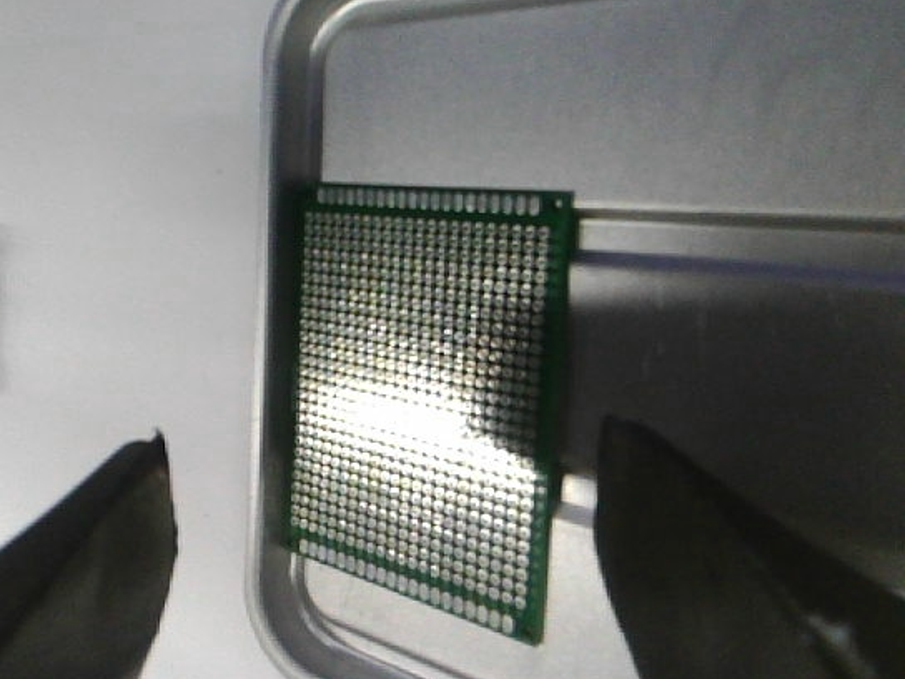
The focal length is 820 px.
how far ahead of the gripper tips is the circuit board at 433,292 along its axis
Approx. 4.6 centimetres.

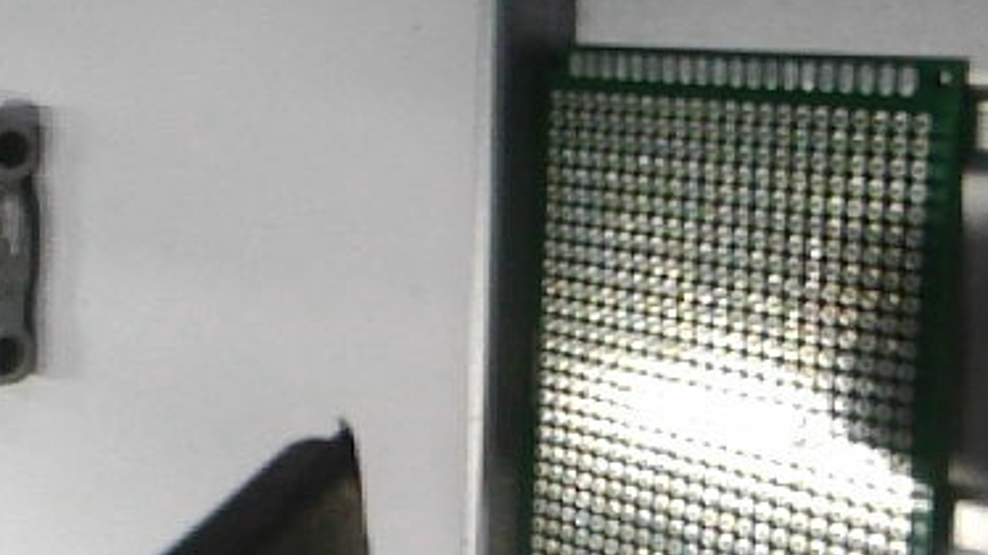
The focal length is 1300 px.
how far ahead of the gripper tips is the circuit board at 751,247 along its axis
Approx. 4.6 centimetres.

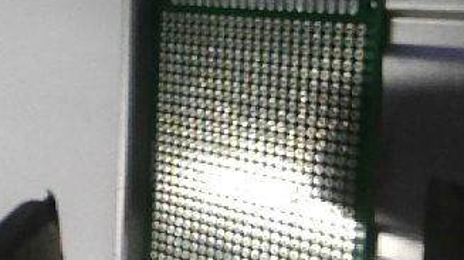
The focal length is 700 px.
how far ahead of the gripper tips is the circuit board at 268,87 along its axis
Approx. 4.7 centimetres.

